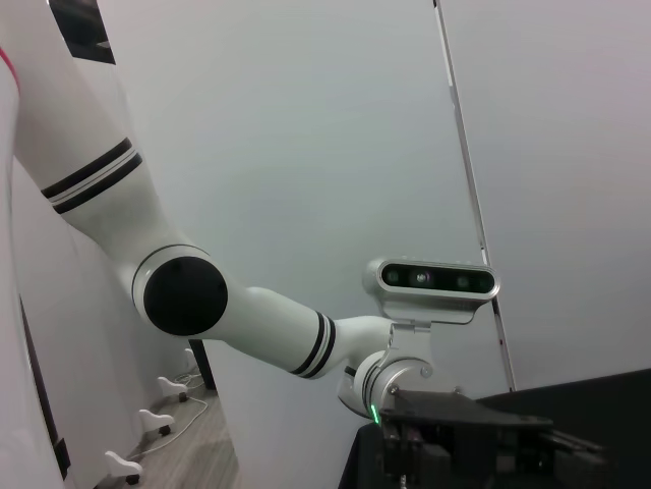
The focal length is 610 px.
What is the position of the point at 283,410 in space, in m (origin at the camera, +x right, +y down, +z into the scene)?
(-0.066, 0.221, 0.833)

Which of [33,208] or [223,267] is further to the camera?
[33,208]

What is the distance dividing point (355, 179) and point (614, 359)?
1.264ft

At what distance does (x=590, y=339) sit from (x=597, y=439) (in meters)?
0.163

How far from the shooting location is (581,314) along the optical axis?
29.61 inches

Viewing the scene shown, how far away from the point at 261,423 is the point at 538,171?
485 millimetres

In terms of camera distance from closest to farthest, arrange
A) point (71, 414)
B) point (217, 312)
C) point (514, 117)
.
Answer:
point (217, 312)
point (514, 117)
point (71, 414)

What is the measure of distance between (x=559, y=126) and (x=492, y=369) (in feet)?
1.000

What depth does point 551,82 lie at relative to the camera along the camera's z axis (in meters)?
0.698

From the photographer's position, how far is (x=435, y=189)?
737 mm

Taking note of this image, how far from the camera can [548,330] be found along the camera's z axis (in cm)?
76.1

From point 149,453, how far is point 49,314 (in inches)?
25.09

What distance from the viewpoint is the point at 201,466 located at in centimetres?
213.8

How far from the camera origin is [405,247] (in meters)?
0.756

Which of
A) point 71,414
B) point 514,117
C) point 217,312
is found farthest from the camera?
point 71,414

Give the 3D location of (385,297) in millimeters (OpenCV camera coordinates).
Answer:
(40, 39, 468)

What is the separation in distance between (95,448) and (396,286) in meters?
2.019

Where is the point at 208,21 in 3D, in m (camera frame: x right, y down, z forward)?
(-0.146, -0.264, 0.730)

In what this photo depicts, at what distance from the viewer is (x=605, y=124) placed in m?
0.703

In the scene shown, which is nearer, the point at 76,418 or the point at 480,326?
the point at 480,326

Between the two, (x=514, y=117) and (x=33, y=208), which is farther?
(x=33, y=208)

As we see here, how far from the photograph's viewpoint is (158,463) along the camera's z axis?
221.5 centimetres

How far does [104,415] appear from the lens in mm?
2252
